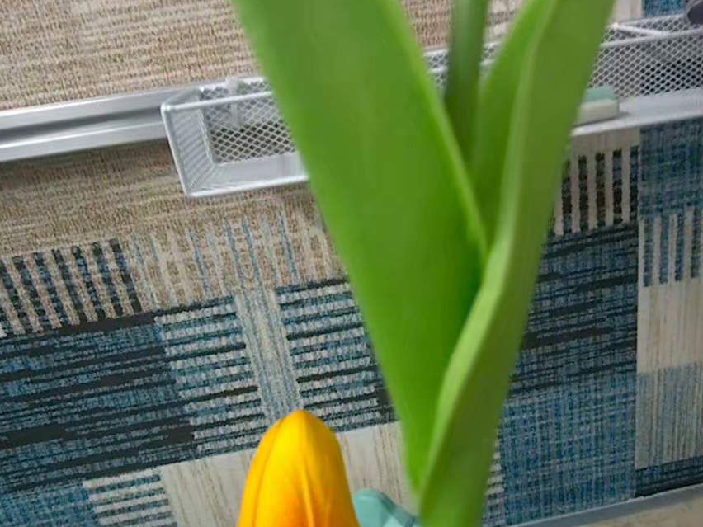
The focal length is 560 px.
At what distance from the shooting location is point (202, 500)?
0.55m

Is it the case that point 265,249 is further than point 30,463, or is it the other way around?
point 30,463

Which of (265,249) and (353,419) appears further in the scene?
(353,419)

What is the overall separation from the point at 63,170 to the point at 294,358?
22.4cm

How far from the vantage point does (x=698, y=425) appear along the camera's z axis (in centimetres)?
53.0

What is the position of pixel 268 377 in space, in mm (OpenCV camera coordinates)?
(-72, 98, 511)

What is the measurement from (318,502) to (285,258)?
354 millimetres

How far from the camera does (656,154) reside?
450 mm

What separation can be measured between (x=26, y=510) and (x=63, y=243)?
25.6cm

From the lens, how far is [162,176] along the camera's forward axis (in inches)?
18.05

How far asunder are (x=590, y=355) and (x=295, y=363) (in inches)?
10.94

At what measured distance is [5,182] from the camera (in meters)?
0.46

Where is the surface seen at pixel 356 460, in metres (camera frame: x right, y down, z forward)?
(0.008, 0.182, 0.537)

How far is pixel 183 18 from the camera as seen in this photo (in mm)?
424

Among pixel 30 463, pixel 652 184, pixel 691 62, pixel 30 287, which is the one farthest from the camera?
pixel 30 463

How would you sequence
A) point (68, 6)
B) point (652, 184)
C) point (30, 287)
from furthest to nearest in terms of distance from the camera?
point (30, 287) → point (652, 184) → point (68, 6)

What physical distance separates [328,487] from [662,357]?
485 mm

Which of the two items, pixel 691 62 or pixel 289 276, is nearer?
pixel 691 62

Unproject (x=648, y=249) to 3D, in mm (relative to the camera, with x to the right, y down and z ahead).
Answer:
(269, -11, 474)

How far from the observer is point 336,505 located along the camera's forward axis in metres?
0.13

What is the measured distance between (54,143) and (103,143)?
1.26 inches

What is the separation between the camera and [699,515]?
461 mm

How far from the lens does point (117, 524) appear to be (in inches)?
21.98
